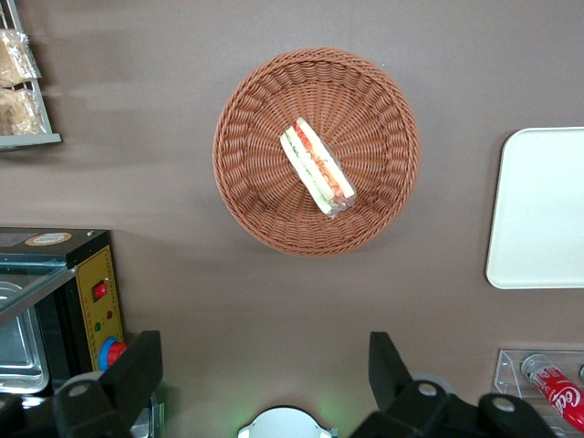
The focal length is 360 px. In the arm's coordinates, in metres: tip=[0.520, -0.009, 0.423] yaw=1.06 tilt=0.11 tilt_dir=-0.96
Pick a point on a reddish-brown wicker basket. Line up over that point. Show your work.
Reddish-brown wicker basket: at (353, 105)
Going straight down, the gripper lands at: (297, 189)
Gap right in the image ≈ 0.084 m
Gap up in the image ≈ 0.125 m
Image right, in the arm's axes = (cos(yaw), sin(yaw)) = (cos(1.06), sin(1.06)) = (0.489, 0.872)
Image up, in the arm's axes = (-sin(yaw), cos(yaw)) = (-0.872, 0.489)
Move = gap right × image right + gap up × image up = 0.084 × (0.489, 0.872) + 0.125 × (-0.872, 0.489) = (-0.068, 0.134) m
New position = tip + move = (0.520, -0.009) + (-0.068, 0.134) = (0.452, 0.125) m
Length of the move = √((-0.068)² + 0.134²) = 0.150 m
Already lined up (within 0.02 m)? 0.150 ≥ 0.02, so no
